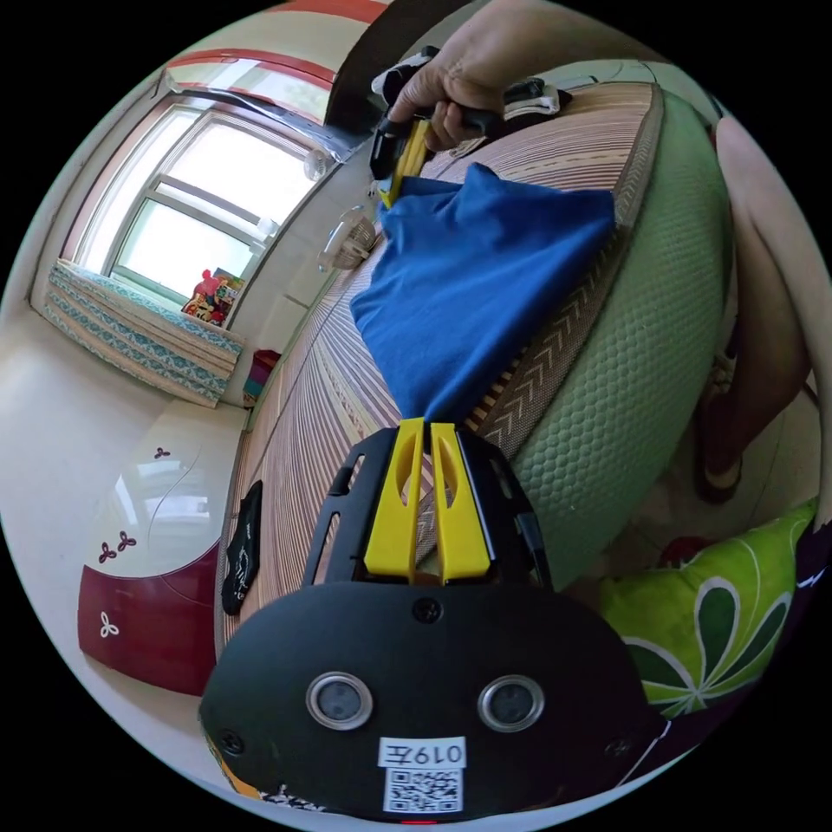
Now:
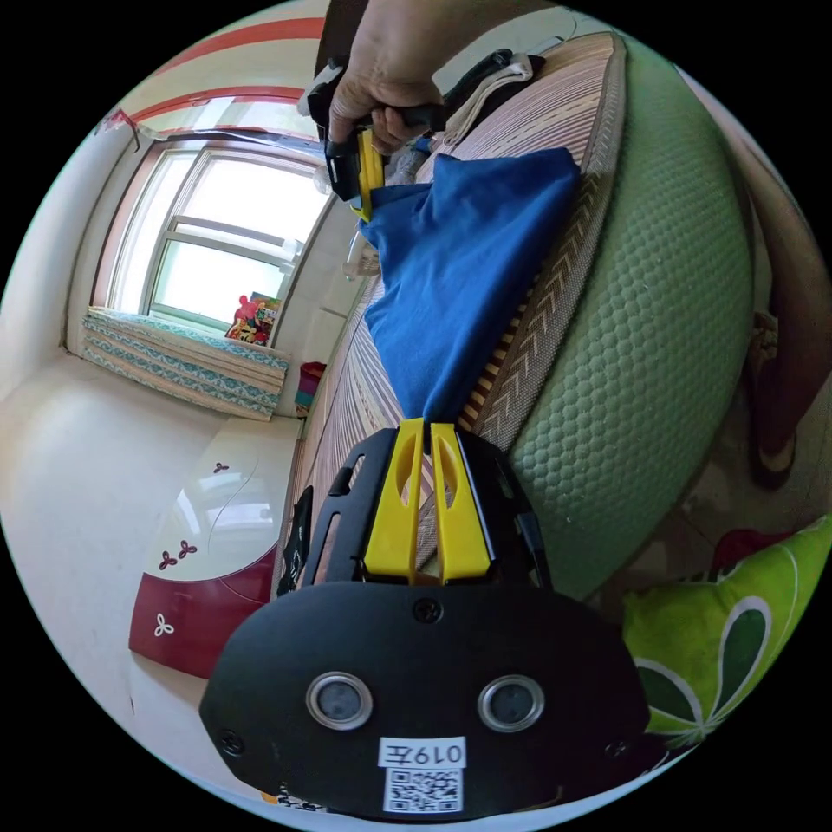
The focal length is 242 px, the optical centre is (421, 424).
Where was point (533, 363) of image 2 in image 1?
[547, 374]
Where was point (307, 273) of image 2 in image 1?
[275, 257]
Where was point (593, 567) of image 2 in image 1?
[584, 552]
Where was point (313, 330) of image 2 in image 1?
[272, 317]
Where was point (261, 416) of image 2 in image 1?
[206, 401]
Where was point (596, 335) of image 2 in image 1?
[602, 358]
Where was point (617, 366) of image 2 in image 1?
[616, 384]
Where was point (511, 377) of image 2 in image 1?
[525, 383]
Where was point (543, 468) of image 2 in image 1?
[552, 464]
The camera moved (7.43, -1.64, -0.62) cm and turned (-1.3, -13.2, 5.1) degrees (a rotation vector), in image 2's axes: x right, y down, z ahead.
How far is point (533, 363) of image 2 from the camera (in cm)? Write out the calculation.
Match in image 1: (547, 374)
Lens distortion: too large to triangulate
Depth ≈ 19.8 cm
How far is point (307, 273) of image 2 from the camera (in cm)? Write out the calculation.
Match in image 1: (275, 257)
Lens distortion: too large to triangulate
Depth ≈ 262.0 cm
